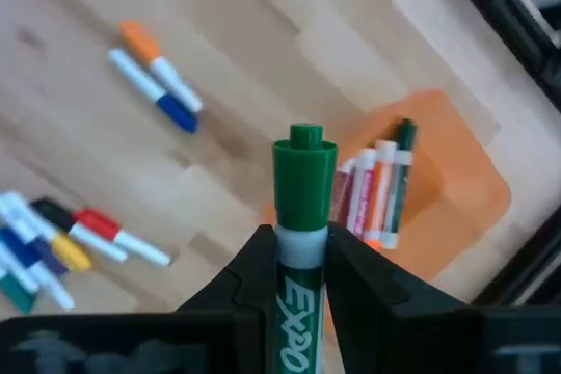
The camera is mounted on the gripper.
**Question:** Which is closer: the green cap seen at <303, 155>, the green marker seen at <407, 129>?
**Answer:** The green cap.

**Question:** how long the green cap seen at <303, 155> in real life
Measure in meters. No need to be exact.
**Answer:** About 0.03 m.

**Question:** Give me the direct distance from the orange marker seen at <140, 41> to the green marker seen at <407, 129>. Measure in meters. No need to be exact.
**Answer:** About 0.24 m.

